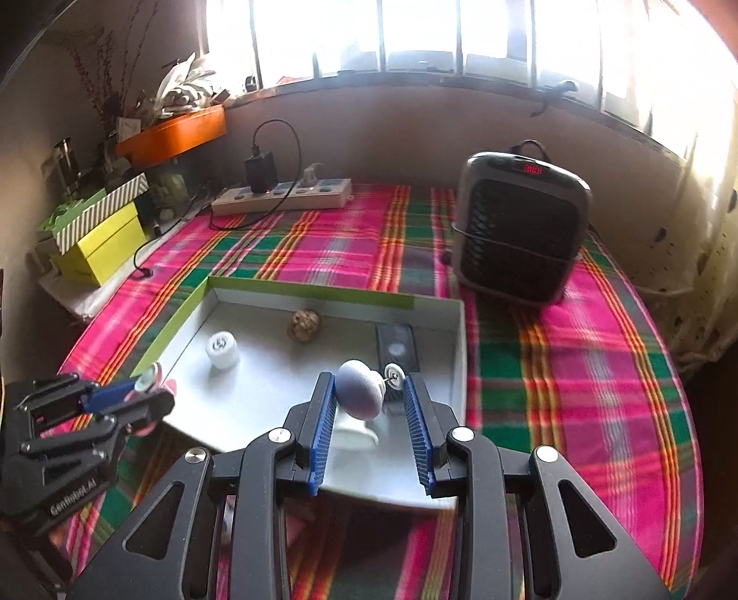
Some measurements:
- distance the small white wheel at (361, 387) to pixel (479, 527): 71 mm
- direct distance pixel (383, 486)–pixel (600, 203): 616 mm
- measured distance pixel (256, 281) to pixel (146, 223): 479 mm
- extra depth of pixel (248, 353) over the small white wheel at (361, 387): 116 mm
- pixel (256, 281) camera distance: 241 mm
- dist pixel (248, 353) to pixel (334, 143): 455 mm
